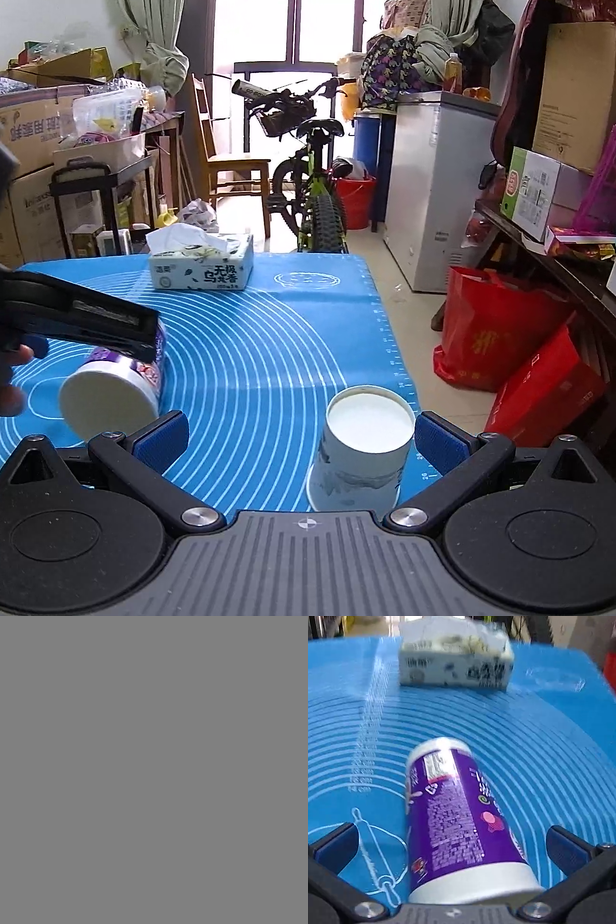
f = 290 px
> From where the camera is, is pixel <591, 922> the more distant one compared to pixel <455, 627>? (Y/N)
N
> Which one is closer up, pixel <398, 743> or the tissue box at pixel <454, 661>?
pixel <398, 743>
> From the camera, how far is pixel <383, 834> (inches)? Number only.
8.6
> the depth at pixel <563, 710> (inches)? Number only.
13.3
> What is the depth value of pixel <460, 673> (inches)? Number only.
13.2
